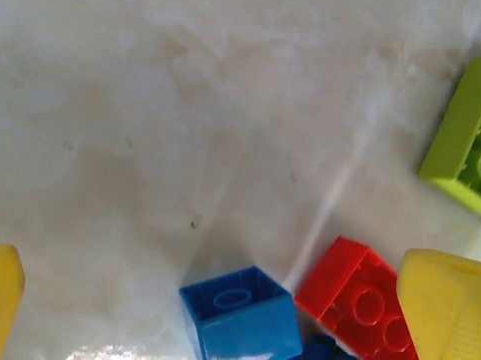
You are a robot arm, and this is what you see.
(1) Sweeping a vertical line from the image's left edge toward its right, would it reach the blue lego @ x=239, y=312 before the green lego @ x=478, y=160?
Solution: yes
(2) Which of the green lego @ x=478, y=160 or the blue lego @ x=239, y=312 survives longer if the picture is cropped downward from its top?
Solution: the blue lego
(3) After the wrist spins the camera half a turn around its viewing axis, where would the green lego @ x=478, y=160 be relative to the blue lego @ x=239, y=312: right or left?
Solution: left
